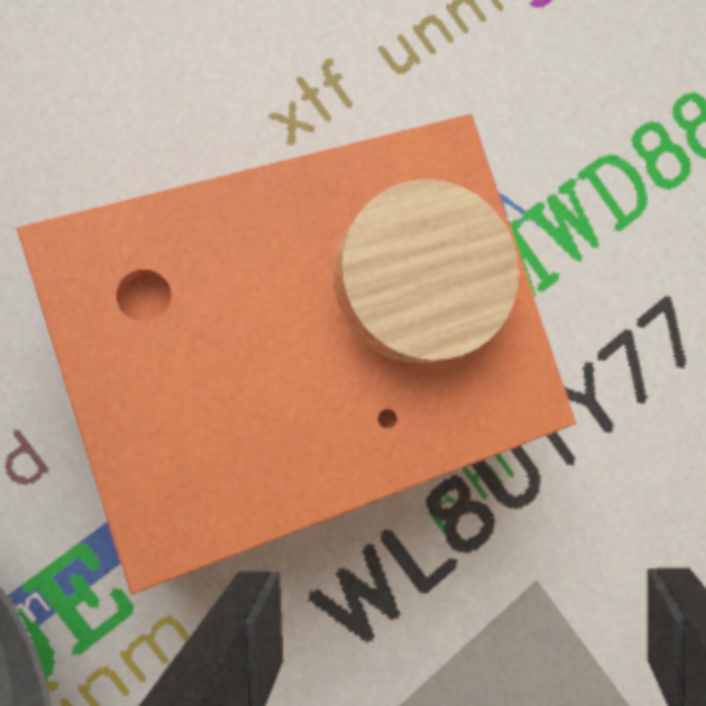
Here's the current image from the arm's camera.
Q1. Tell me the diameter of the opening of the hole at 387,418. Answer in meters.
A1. 0.005

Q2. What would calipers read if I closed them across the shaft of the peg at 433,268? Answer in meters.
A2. 0.043

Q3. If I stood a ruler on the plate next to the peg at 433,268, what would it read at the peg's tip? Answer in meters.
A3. 0.014

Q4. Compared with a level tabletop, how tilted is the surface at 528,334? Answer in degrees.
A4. 0

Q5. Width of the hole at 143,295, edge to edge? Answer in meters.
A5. 0.012

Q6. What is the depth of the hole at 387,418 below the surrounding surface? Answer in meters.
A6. 0.008

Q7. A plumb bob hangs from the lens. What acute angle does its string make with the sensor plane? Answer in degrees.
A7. 79

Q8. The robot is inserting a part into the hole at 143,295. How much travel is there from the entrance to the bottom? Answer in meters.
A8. 0.008

